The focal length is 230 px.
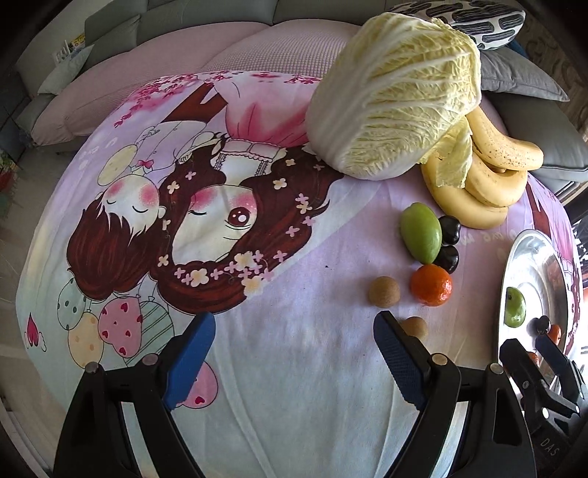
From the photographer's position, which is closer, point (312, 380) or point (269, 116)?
point (312, 380)

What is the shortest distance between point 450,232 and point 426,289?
2.79 inches

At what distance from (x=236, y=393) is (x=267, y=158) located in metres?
0.221

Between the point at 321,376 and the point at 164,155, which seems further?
the point at 164,155

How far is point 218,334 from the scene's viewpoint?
16.6 centimetres

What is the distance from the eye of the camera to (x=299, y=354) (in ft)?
0.533

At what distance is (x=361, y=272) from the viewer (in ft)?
0.601

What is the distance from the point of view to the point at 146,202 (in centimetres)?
19.8

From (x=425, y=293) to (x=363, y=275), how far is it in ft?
0.183

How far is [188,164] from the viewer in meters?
0.210

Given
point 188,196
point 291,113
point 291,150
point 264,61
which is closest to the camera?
point 188,196

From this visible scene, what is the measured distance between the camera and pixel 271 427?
141 millimetres

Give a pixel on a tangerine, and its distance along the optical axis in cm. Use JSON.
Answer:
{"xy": [430, 285], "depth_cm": 15.4}

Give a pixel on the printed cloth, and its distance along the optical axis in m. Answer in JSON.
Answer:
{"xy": [220, 206], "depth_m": 0.200}

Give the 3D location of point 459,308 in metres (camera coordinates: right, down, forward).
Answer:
(0.163, 0.055, 0.172)

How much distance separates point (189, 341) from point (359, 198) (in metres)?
0.187

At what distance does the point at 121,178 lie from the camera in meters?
0.200

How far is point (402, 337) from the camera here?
3.30 inches

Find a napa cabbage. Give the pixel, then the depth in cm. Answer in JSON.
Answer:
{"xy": [397, 96], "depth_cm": 10.0}

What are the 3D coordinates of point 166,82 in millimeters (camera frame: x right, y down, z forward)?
(-244, -328, 290)

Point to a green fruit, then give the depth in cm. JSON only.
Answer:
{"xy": [420, 232], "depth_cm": 16.7}
